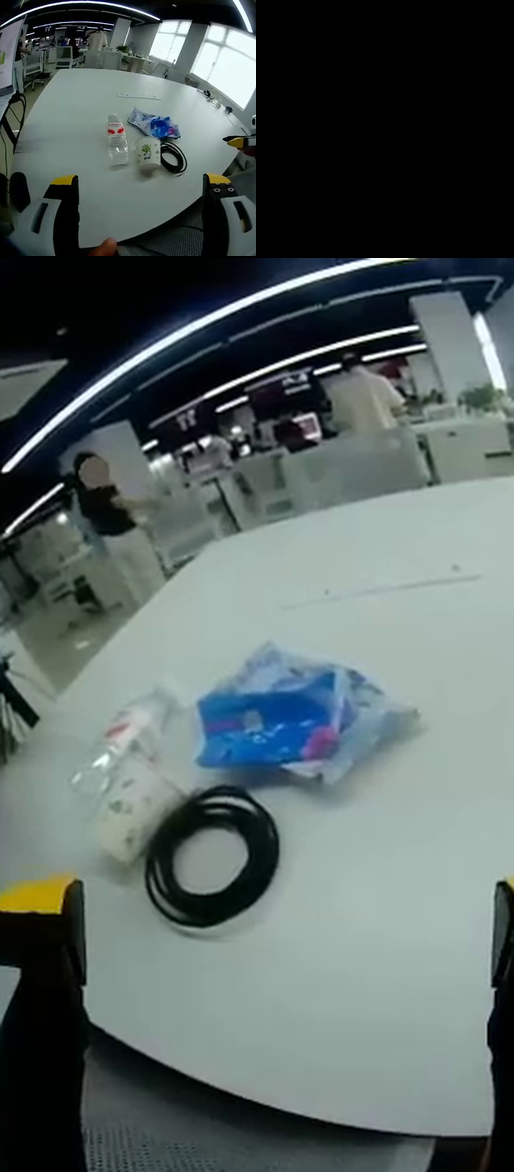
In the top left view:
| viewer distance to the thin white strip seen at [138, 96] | 0.638 metres |
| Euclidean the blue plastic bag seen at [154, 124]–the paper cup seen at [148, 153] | 0.156 metres |
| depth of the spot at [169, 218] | 0.190 metres |
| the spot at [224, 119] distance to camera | 0.845 metres |
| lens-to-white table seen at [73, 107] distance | 0.434 metres |
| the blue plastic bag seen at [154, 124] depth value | 0.401 metres |
